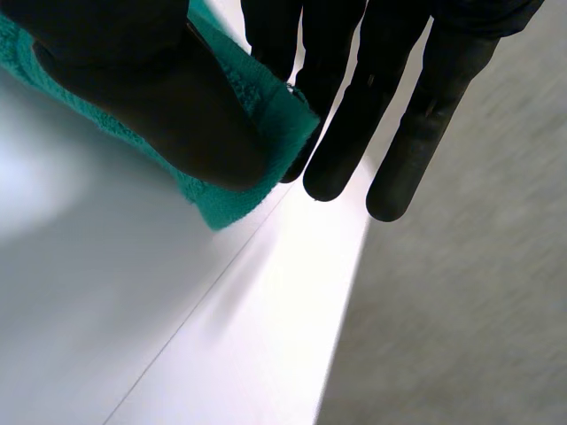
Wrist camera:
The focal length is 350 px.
From this vantage point, how far off is the spot at (420,248)? (in m)
0.696m.
am i right that the spot at (459,305) is further from camera than the spot at (222,16)
True or false?
True.
Which is further into the scene, the spot at (443,108) or the spot at (481,349)?
The spot at (481,349).
